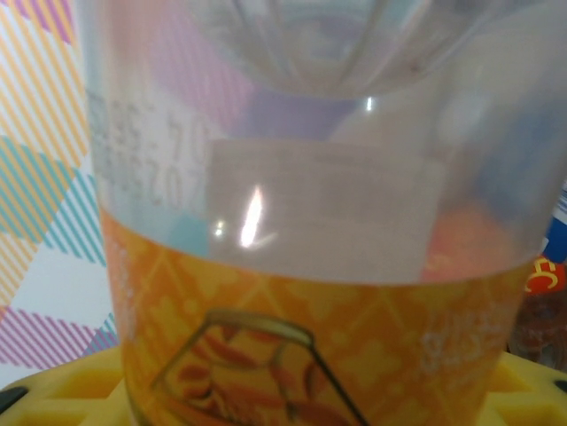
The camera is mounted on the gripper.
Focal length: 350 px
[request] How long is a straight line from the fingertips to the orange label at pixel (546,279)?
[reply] 17.6cm
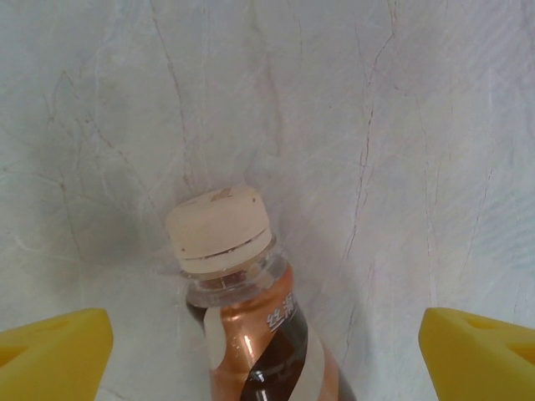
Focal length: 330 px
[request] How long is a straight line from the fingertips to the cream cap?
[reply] 3.0cm
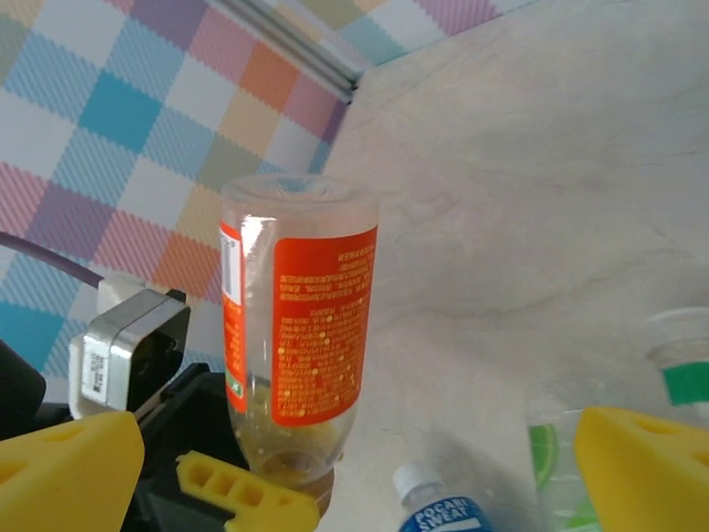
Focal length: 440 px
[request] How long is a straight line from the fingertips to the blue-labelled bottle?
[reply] 22.6cm
